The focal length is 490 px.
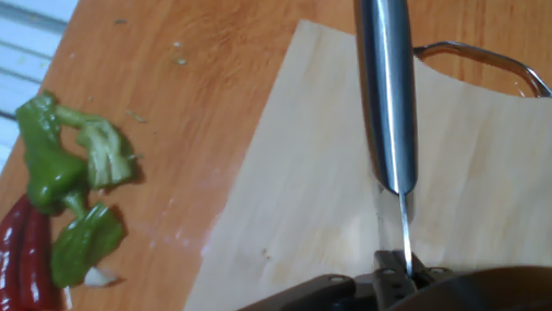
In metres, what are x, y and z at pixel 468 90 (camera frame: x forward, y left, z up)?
(0.304, -0.122, 0.041)

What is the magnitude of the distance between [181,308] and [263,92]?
146 mm

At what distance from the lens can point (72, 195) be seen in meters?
0.32

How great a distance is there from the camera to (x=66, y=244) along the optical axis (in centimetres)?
30.9

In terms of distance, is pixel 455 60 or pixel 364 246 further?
pixel 455 60

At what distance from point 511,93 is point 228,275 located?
8.43 inches

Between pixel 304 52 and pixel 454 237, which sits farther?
pixel 304 52

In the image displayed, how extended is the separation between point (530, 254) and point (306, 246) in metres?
0.13

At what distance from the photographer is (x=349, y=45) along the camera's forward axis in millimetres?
319

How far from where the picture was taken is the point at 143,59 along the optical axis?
1.126 ft

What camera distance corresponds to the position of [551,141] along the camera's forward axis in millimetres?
292

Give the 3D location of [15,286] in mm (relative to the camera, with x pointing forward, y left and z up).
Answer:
(306, 154, -78)

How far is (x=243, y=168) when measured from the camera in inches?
12.07

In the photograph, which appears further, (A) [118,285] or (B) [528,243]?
(A) [118,285]

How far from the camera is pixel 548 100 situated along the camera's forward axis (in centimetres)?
29.8

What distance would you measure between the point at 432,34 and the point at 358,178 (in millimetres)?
115

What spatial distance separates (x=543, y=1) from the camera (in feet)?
1.07

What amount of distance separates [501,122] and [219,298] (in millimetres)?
201

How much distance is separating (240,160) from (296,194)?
47mm

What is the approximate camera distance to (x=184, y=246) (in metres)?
0.31

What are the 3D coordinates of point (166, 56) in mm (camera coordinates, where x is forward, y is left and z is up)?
(342, 74, 68)
